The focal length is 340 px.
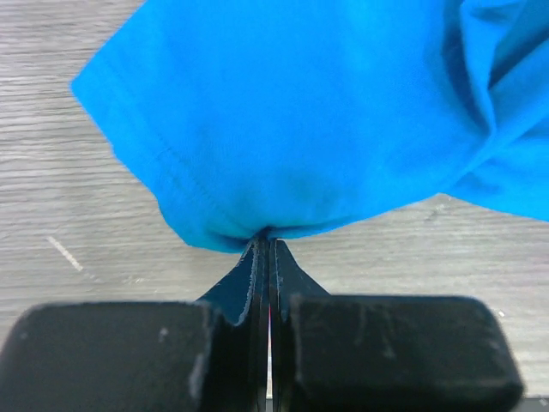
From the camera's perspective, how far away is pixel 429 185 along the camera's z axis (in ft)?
0.473

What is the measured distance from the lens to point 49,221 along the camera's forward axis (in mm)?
176

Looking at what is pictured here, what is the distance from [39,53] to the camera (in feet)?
0.496

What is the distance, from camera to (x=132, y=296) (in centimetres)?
18.8

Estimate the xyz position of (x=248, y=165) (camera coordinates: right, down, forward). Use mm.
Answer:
(-12, -19, 153)

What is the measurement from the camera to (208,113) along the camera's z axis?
14.8cm

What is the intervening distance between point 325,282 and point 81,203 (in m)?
0.134

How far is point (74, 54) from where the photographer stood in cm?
15.1

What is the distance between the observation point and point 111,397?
29 mm

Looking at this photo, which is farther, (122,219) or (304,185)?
(122,219)

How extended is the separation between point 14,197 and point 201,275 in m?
0.104

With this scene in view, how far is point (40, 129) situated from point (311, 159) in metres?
0.131

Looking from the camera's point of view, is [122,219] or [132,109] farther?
[122,219]

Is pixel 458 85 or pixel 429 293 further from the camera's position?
pixel 429 293

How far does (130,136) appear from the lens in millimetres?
152

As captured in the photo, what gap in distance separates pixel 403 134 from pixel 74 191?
161 millimetres

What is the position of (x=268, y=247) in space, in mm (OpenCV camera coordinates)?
(-3, 16, 138)
